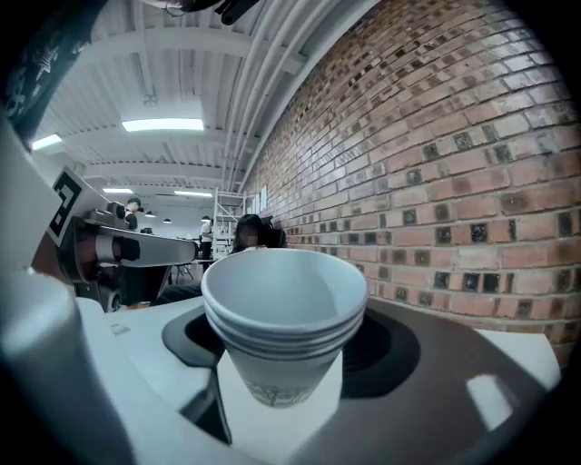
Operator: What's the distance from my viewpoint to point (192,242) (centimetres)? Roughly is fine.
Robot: About 13 cm
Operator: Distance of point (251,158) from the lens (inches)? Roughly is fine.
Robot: About 102 in
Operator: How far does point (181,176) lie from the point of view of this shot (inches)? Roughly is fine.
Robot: About 110 in
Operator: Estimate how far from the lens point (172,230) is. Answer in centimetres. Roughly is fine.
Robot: About 386 cm
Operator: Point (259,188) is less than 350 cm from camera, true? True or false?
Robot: True
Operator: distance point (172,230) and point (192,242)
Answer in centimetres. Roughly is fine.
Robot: About 536 cm
